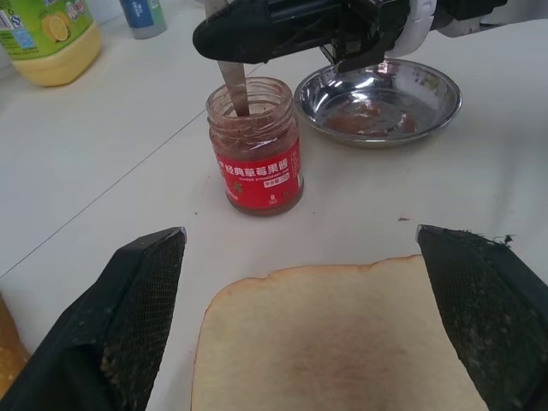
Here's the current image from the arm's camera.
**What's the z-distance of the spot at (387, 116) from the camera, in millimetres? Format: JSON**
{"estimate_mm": 304}

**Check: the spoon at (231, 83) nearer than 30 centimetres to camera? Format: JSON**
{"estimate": true}

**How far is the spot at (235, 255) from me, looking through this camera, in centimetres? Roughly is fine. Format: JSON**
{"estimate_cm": 22}

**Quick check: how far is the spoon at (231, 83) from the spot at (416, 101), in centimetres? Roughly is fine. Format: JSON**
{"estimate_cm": 19}

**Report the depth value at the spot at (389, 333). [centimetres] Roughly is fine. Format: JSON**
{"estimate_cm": 16}

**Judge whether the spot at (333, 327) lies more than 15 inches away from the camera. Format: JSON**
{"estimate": false}

